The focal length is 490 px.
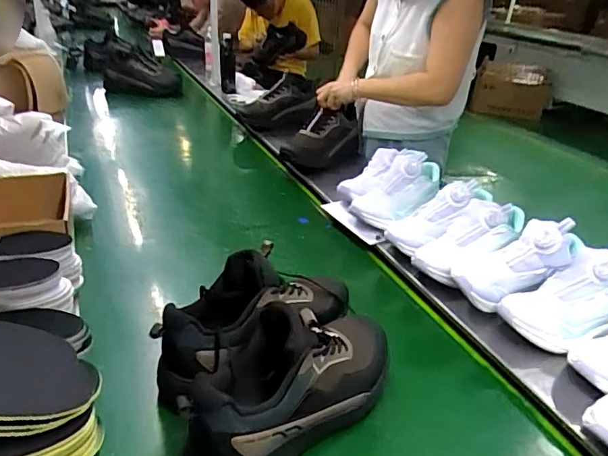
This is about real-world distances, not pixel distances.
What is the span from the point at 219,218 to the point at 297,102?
590mm

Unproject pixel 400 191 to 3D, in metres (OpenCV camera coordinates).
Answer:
(0.208, -0.078, 1.061)

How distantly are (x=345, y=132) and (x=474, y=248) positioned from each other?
0.615 m

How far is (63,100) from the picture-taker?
1560 millimetres

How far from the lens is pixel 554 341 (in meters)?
0.740

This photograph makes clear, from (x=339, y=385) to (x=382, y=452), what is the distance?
0.103 meters

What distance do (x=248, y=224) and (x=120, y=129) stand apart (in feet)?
2.549

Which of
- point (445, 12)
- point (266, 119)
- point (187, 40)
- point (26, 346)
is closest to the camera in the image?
point (26, 346)

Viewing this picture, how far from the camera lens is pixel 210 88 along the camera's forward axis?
6.285 feet

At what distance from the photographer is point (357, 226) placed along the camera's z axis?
1.043m

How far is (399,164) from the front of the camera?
3.486 ft

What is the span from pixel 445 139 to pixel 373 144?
20.0 centimetres

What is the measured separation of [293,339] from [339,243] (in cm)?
51.5

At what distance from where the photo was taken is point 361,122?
1.347 metres

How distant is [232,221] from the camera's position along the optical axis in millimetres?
1104

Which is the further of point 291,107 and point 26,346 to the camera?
point 291,107

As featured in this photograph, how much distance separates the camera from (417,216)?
991 millimetres

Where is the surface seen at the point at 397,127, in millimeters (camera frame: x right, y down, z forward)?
(253, -274, 1338)

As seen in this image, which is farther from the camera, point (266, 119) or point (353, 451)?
point (266, 119)

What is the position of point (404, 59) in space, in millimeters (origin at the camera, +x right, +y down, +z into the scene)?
(258, -433, 1265)

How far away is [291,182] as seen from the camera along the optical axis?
4.224ft

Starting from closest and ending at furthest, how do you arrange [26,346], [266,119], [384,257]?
[26,346] < [384,257] < [266,119]

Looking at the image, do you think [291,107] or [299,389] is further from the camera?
[291,107]
